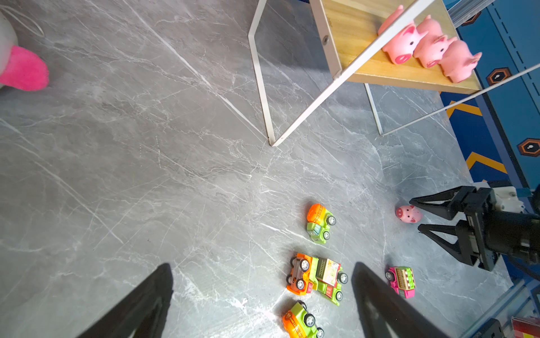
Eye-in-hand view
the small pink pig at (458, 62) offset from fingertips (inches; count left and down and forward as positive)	(-9, -4, 8)
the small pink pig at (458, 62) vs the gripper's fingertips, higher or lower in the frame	higher
